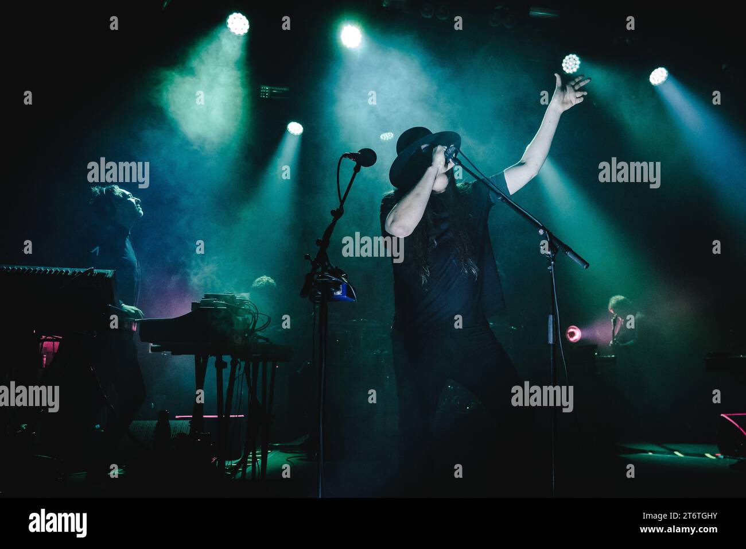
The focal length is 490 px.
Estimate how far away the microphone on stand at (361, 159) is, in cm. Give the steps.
Opposite edges: (343, 157), (373, 150)
True size: about 18.3 cm
Apparent size = sqrt((373 - 343)^2 + (157 - 150)^2) = 31 px
Distance = focal length * true size / apparent size = 490 * 18.3 / 31 = 289.3 cm
